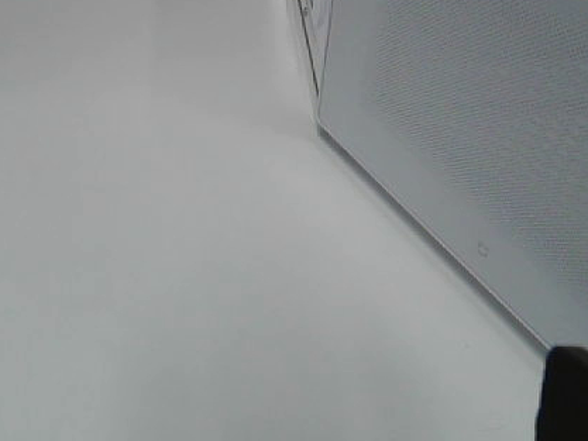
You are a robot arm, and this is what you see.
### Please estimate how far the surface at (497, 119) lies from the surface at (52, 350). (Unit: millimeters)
285

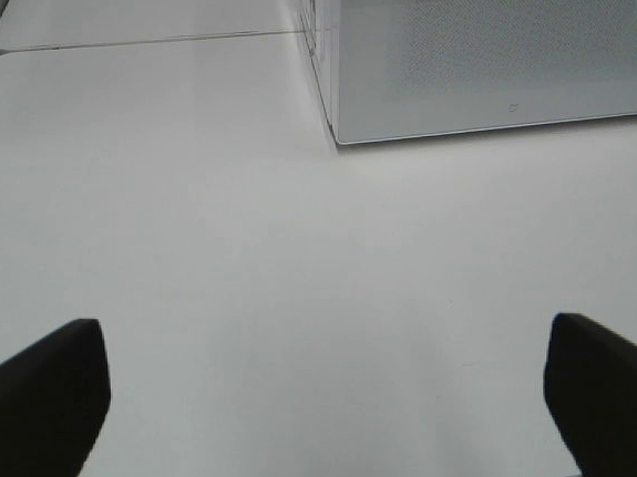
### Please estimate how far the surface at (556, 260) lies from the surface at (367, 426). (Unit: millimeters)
205

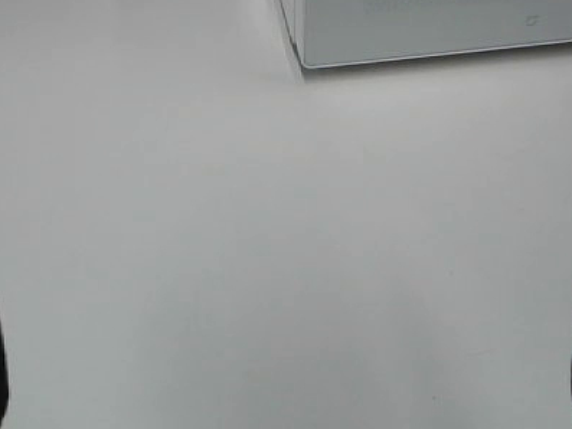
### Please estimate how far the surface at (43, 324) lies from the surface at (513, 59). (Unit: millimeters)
368

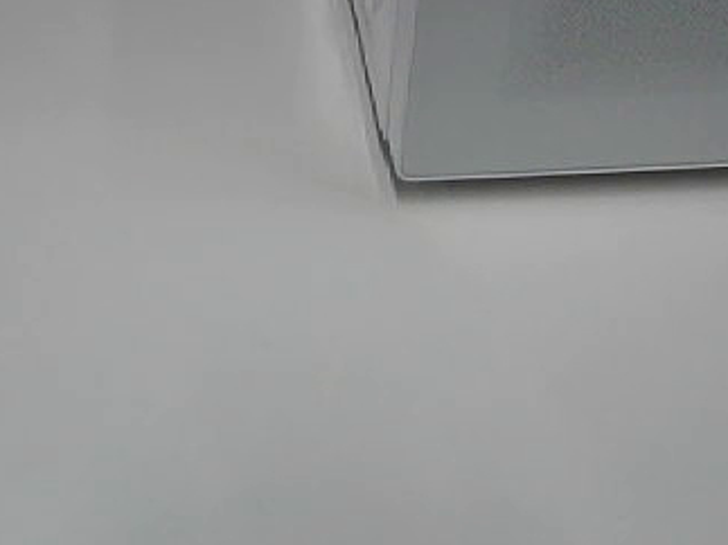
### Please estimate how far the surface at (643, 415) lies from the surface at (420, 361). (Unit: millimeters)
90

